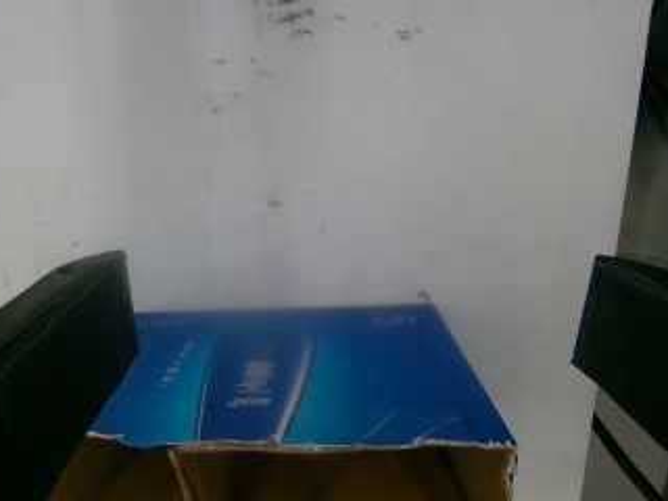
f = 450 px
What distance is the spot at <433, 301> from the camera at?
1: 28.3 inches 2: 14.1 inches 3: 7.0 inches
2
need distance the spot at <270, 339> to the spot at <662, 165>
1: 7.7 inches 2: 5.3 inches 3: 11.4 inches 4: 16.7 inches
4
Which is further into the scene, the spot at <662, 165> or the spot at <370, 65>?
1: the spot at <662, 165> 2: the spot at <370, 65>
1
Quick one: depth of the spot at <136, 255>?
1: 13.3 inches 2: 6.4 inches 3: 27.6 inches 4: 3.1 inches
1
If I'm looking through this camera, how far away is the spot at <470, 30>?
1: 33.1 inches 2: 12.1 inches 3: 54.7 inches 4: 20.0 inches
2
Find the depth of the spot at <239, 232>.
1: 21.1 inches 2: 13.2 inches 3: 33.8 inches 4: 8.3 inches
2
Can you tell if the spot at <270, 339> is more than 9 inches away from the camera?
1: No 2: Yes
2
